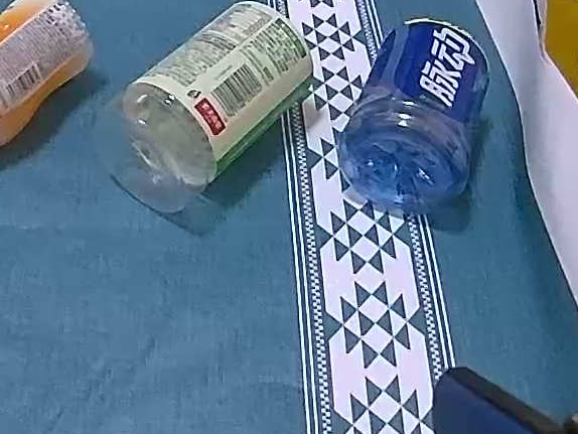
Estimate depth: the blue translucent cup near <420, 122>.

12.4 in

